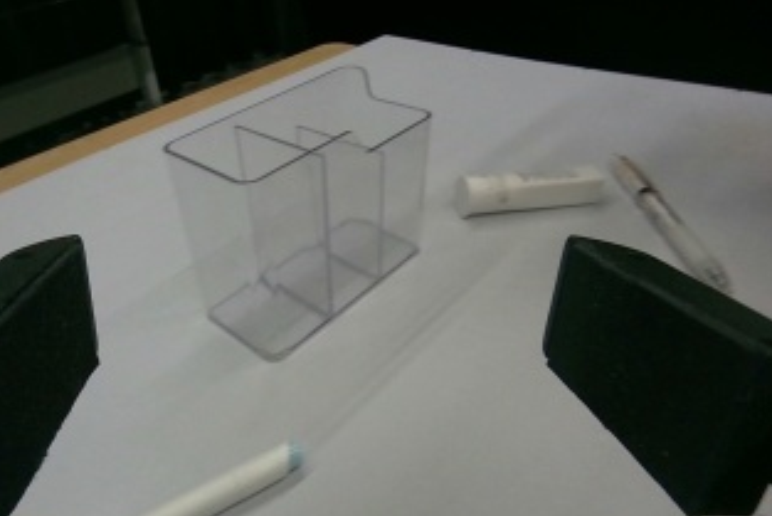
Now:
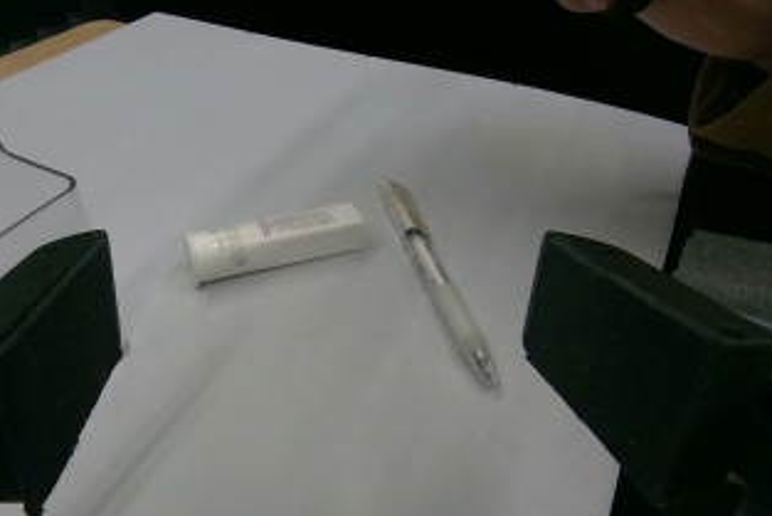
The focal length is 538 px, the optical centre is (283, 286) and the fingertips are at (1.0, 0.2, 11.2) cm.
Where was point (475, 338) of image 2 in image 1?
[708, 261]
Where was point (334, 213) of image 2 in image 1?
[578, 171]
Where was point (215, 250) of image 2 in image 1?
[485, 189]
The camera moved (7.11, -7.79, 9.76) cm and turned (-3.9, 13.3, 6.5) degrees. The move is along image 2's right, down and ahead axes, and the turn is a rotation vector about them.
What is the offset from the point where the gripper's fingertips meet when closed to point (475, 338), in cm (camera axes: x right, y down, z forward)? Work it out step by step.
In image 1: (708, 261)
Lens distortion: small
Corrected for the turn = (708, 261) rotated by (3.9, -13.3, -6.5) degrees = (530, 194)
Disparity in y = 194 - 338 = -144 px
Pixels from centre = 194 - 286 = -92 px
Depth = (focal length * move down - pixels from centre * move ahead) / disparity = (538 * (-7.79) - (-92) * 9.76) / (-144) = (-4191.02 - (-897.92)) / (-144) = -3293.1 / (-144) = 22.9 cm
Right of the camera = (x - centre x) * depth / focal length = (475 - 283) * 22.9 / 538 = 8.2 cm
Down from the camera = (y - centre y) * depth / focal length = (338 - 286) * 22.9 / 538 = 2.2 cm
From the fingertips = (right, down, depth) - fingertips = (8.2, 2.2, 22.9) - (1.0, 0.2, 11.2) = (7.2, 2.0, 11.7) cm
Between the fingers? no
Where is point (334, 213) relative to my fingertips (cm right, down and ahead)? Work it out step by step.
In image 1: (578, 171)
Lens distortion: small
Corrected for the turn = (578, 171) rotated by (3.9, -13.3, -6.5) degrees = (420, 120)
Disparity in y = 120 - 213 = -93 px
Pixels from centre = 120 - 286 = -166 px
Depth = (focal length * move down - pixels from centre * move ahead) / disparity = (538 * (-7.79) - (-166) * 9.76) / (-93) = (-4191.02 - (-1620.16)) / (-93) = -2570.86 / (-93) = 27.6 cm
Right of the camera = (x - centre x) * depth / focal length = (334 - 283) * 27.6 / 538 = 2.6 cm
Down from the camera = (y - centre y) * depth / focal length = (213 - 286) * 27.6 / 538 = -3.7 cm
From the fingertips = (right, down, depth) - fingertips = (2.6, -3.7, 27.6) - (1.0, 0.2, 11.2) = (1.6, -3.9, 16.4) cm
Between the fingers? no
